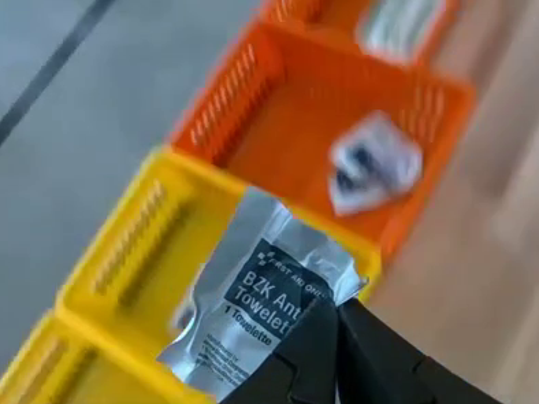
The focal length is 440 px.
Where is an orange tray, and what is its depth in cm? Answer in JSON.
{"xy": [297, 86], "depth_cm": 32.6}
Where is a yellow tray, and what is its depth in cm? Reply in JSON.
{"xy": [136, 273], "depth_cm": 28.3}
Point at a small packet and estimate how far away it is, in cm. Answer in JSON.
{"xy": [279, 266], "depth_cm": 11.2}
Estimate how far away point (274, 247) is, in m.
0.11
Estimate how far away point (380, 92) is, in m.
0.29
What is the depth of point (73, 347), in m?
0.26
